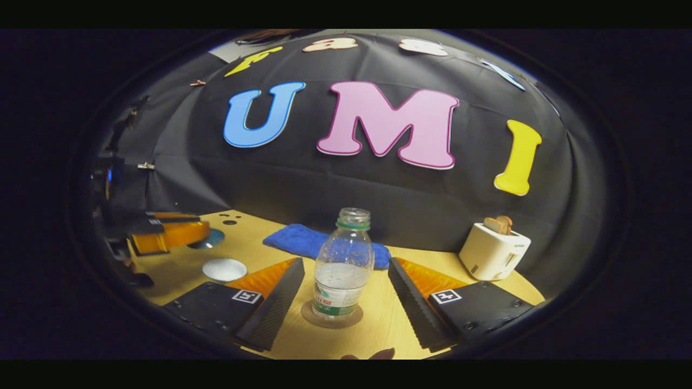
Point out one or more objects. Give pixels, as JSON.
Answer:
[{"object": "uncovered teacup", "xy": [224, 269]}, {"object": "round brown coaster", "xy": [354, 320]}, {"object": "white toaster", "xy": [494, 250]}, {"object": "lid", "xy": [210, 237]}]

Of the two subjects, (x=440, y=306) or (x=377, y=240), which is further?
(x=377, y=240)

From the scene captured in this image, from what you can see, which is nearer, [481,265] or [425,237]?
[481,265]

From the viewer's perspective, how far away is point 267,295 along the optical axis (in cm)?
8.4

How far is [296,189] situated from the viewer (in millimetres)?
633

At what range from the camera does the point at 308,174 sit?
605mm

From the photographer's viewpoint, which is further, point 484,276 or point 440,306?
point 484,276

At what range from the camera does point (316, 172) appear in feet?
1.958

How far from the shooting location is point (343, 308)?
0.222 m

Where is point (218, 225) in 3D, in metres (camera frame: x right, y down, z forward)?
(-0.486, 0.060, 0.581)

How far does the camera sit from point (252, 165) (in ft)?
2.044

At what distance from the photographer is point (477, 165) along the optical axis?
18.11 inches

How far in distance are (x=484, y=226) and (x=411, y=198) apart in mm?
313

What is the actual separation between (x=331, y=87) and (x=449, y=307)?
27.18 inches

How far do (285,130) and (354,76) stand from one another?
339 mm

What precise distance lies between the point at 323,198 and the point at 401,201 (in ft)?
0.883

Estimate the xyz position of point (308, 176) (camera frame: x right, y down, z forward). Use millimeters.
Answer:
(-113, -138, 607)

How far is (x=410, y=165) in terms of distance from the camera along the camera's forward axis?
0.522 meters
